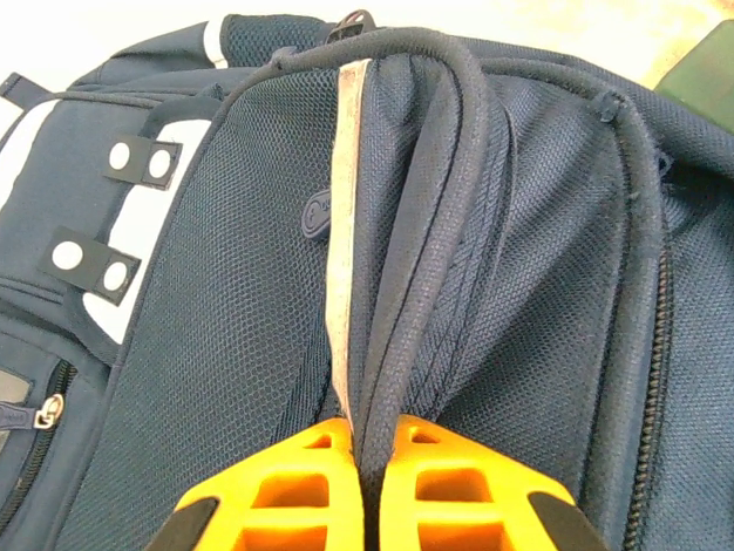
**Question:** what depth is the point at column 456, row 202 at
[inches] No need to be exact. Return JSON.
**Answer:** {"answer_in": 3}

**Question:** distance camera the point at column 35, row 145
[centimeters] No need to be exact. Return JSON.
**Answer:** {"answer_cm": 27}

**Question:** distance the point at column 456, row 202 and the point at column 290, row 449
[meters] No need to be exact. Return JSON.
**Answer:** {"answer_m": 0.05}

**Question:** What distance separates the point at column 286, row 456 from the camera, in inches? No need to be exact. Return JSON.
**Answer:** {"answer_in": 3}

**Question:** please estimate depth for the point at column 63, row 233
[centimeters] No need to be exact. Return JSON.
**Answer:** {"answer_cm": 25}

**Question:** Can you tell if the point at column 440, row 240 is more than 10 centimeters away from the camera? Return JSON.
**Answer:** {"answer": false}

